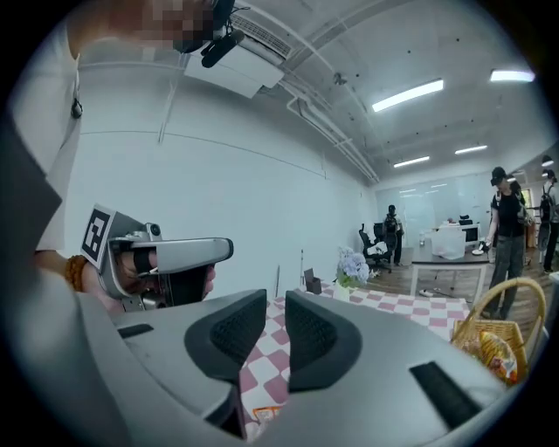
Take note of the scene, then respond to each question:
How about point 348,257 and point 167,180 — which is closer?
point 348,257

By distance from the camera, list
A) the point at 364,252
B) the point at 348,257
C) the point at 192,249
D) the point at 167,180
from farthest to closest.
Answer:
the point at 364,252, the point at 167,180, the point at 348,257, the point at 192,249

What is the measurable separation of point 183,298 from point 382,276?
296.4 cm

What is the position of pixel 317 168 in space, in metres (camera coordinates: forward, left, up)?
(2.183, -0.691, 0.935)

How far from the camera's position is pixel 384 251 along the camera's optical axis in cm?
219.2

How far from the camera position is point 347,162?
315.4 centimetres

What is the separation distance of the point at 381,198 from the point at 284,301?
5.180m

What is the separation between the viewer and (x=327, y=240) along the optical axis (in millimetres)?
2161

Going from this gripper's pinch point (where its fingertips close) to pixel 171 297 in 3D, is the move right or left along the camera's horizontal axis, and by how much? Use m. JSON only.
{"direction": "left", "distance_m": 0.120}

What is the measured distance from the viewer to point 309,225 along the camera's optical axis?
6.171 feet

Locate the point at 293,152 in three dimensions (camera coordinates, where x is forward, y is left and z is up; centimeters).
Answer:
(183.6, -23.4, 104.4)

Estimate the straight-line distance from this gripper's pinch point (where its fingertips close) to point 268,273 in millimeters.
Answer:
1394

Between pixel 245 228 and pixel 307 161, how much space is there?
1500 mm

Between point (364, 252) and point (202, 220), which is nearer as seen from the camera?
point (202, 220)

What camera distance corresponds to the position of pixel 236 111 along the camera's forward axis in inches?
50.28

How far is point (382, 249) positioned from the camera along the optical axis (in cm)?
225.1

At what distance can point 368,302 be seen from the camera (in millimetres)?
544

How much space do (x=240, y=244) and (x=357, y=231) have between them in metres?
3.047

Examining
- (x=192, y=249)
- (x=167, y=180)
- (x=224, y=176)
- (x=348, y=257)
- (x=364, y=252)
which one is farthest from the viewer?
(x=364, y=252)

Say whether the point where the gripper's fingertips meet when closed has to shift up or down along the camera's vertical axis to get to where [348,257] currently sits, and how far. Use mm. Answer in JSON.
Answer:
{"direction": "down", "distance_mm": 84}

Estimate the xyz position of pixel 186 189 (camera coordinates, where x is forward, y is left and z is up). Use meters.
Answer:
(0.960, 0.772, 0.276)

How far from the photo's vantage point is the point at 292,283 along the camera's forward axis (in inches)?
62.88

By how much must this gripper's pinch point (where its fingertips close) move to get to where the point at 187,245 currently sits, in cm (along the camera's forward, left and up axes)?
(0.1, 7.8, 3.1)

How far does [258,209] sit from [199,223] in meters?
0.607

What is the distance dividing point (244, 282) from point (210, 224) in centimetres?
64.6

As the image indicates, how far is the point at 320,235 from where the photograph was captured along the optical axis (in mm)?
2025

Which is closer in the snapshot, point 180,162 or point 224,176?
point 180,162
